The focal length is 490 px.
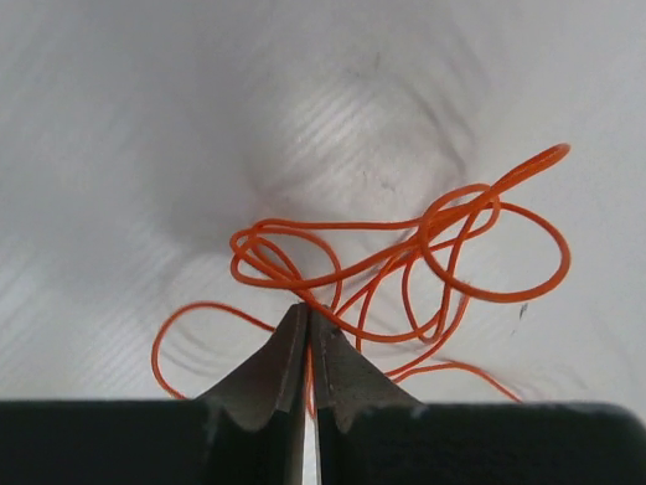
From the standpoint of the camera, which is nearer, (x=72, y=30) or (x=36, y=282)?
(x=72, y=30)

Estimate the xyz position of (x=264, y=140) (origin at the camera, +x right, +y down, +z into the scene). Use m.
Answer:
(-0.015, -0.027, 0.130)

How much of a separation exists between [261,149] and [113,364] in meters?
0.089

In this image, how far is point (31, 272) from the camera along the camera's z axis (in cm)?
13.6

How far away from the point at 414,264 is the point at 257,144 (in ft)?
0.219

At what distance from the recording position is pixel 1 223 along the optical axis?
0.127m

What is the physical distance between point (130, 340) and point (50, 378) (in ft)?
0.102

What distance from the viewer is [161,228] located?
0.450ft

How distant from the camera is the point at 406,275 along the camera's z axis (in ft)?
0.532

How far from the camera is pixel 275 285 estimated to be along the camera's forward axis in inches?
5.88

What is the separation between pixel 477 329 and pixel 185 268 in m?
0.111

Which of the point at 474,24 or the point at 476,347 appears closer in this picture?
the point at 474,24

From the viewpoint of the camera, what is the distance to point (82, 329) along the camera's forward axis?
14.9cm

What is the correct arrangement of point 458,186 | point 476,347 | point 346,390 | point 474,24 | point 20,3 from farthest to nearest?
point 476,347
point 458,186
point 474,24
point 20,3
point 346,390

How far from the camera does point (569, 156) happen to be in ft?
0.498

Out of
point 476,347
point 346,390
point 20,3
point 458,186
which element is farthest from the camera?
point 476,347

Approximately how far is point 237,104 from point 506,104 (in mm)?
75

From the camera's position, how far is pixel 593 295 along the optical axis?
18.8 centimetres

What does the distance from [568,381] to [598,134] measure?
0.117m

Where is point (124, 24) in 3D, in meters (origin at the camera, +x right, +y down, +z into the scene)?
(-0.045, -0.049, 0.109)

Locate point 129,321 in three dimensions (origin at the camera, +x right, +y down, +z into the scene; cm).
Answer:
(-6.1, 2.5, 15.1)

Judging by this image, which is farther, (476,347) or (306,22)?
(476,347)

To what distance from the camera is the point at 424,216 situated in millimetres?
150
